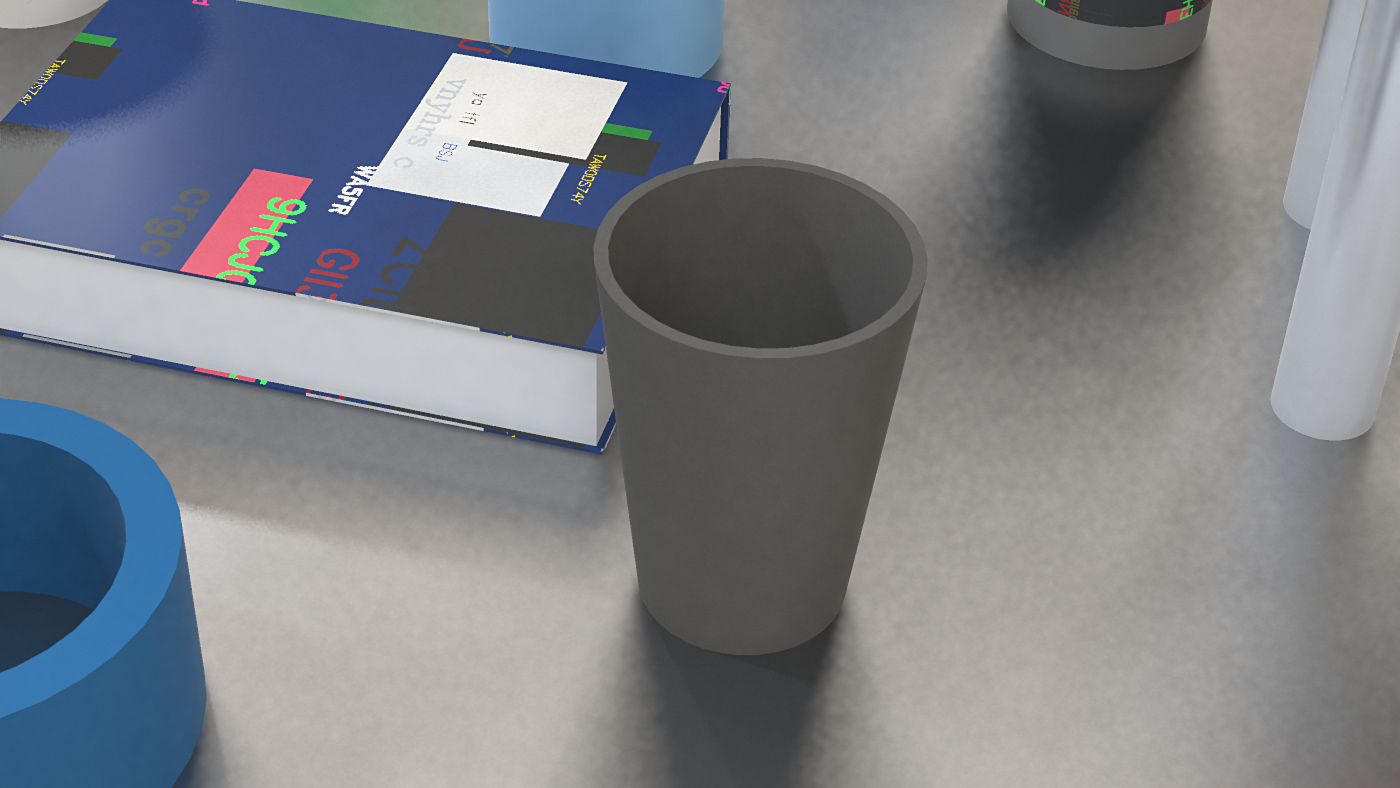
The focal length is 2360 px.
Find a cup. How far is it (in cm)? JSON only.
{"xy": [746, 423], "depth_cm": 47.3}
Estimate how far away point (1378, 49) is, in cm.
52.4
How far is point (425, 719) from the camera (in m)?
0.51
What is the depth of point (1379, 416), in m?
0.60
